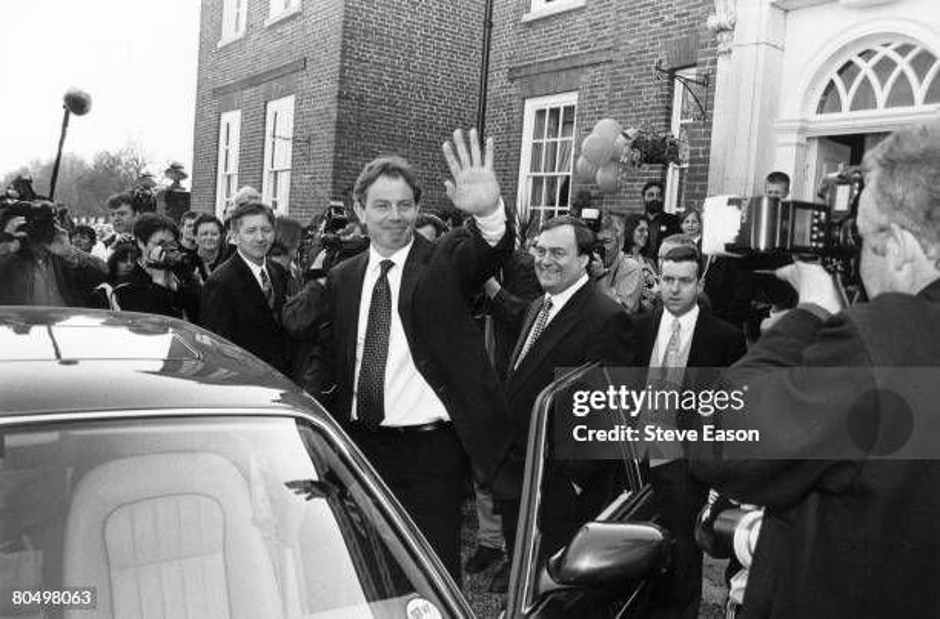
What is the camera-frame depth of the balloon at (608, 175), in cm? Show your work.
Edge pixels: (610, 162), (610, 193)
Real span parallel to the image plane ≈ 33.8 cm
Span in the image = 193 − 162 = 31 px
Focal length ≈ 850 px
Distance = focal length × real span ÷ span in the image = 850 × 33.8 ÷ 31 = 926.8 cm
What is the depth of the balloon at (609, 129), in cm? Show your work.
Edge pixels: (592, 129), (623, 129)
Real span parallel to the image plane ≈ 31.8 cm
Span in the image = 623 − 592 = 31 px
Distance = focal length × real span ÷ span in the image = 850 × 31.8 ÷ 31 = 871.9 cm
